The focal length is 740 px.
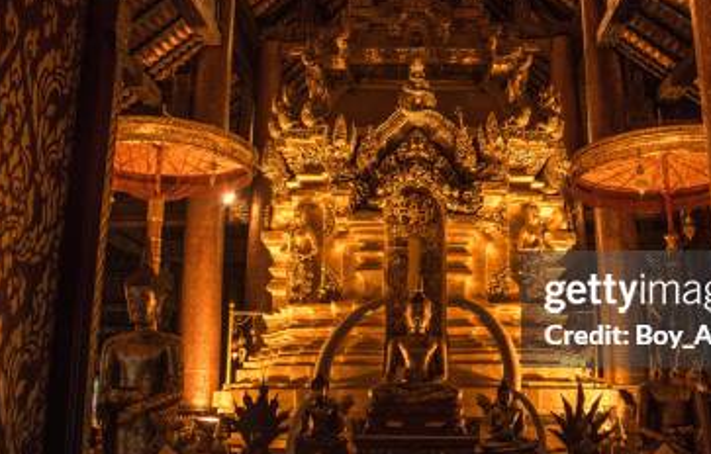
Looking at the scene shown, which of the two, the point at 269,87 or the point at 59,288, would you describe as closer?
the point at 59,288

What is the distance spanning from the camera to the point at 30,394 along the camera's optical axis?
8.72 feet

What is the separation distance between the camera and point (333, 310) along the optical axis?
9850 mm

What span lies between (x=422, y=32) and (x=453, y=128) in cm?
160

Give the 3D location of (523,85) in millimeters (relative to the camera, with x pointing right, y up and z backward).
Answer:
(2523, 2127, -10817)

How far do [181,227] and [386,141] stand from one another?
8.40 meters

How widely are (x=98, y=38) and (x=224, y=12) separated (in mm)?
9162

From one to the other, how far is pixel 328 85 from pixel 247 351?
4.13 metres

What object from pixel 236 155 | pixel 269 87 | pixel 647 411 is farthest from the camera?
pixel 269 87

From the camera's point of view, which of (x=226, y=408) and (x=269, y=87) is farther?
(x=269, y=87)

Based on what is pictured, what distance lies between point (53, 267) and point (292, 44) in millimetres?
13093

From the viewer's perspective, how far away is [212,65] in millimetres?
11559

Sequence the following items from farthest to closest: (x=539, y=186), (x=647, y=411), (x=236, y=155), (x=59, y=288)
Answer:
(x=539, y=186), (x=236, y=155), (x=647, y=411), (x=59, y=288)

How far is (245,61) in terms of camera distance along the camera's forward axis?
15212mm

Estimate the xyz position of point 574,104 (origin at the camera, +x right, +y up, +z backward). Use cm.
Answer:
(424, 236, -1391)

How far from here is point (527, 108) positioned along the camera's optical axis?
413 inches

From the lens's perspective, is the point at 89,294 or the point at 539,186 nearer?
the point at 89,294

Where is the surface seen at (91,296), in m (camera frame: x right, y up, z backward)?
(-1.00, -0.26, -2.92)

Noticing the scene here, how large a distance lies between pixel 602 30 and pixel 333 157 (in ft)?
14.3

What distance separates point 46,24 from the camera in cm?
272

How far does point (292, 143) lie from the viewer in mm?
10642

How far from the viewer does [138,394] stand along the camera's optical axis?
5.55 meters

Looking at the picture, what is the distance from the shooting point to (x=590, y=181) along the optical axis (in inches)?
333
